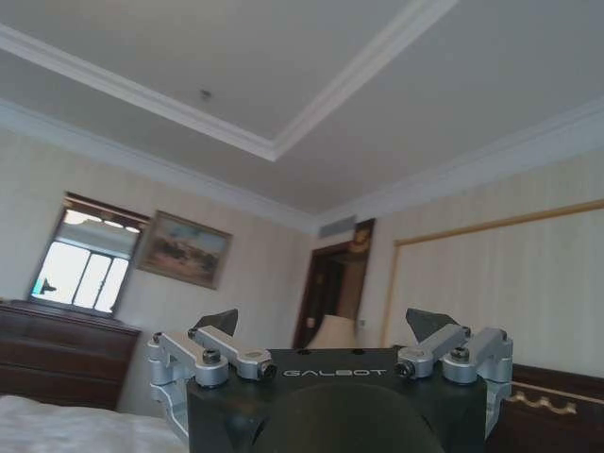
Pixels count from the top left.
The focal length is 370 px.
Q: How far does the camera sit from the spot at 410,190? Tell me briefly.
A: The camera sees the spot at 410,190 at a depth of 2.943 meters.
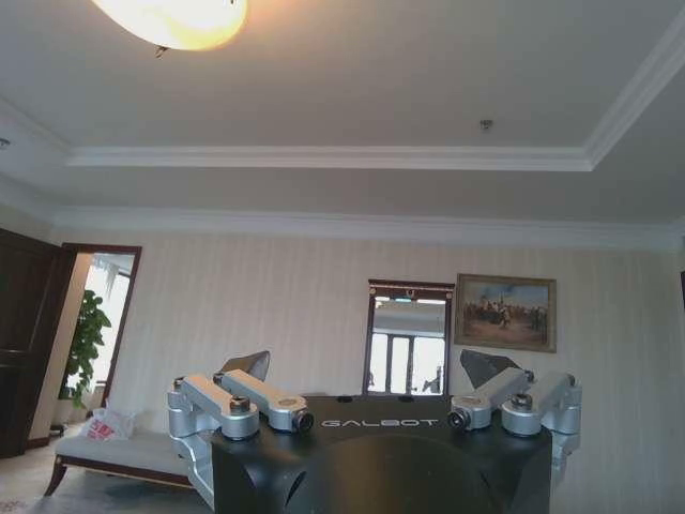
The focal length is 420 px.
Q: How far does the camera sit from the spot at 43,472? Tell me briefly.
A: The camera sees the spot at 43,472 at a depth of 3.356 meters.
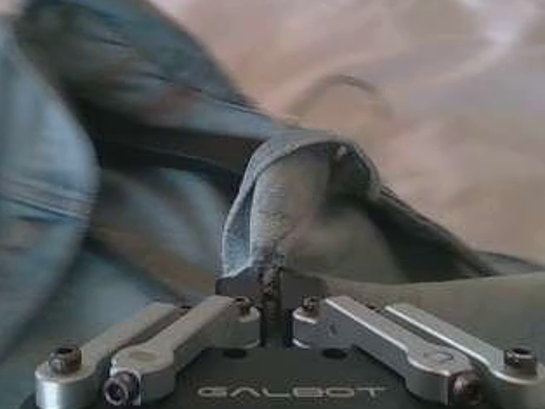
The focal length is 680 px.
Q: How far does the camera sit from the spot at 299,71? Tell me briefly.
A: The camera sees the spot at 299,71 at a depth of 0.573 meters.
